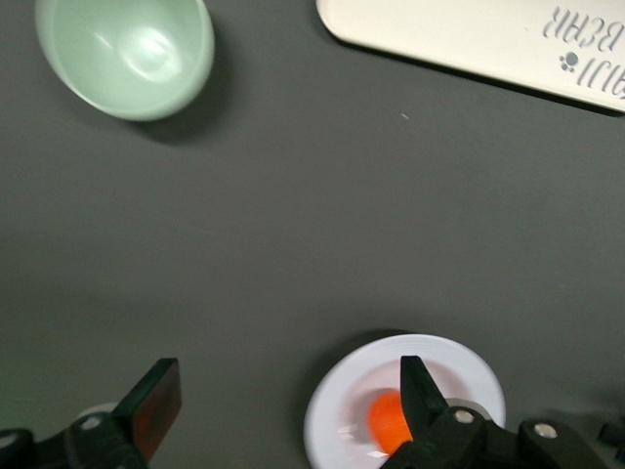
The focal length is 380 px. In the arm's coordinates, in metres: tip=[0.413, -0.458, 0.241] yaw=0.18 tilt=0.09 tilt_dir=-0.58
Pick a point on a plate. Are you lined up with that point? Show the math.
Plate: at (341, 409)
Where the gripper would land: (290, 262)
Offset right in the picture ~ 0.050 m
Offset up in the picture ~ -0.164 m
Picture right, in the arm's axes = (cos(yaw), sin(yaw)) = (cos(0.18), sin(0.18)) = (0.984, 0.179)
Picture up, in the arm's axes = (-sin(yaw), cos(yaw)) = (-0.179, 0.984)
Move = offset right * picture right + offset up * picture up = 0.050 * (0.984, 0.179) + (-0.164) * (-0.179, 0.984) = (0.079, -0.152) m
Goal = tip + move = (0.413, -0.458) + (0.079, -0.152) = (0.492, -0.610) m
Length of the move = sqrt(0.079**2 + (-0.152)**2) = 0.171 m
Lined up (within 0.02 m)? 0.171 >= 0.02, so no
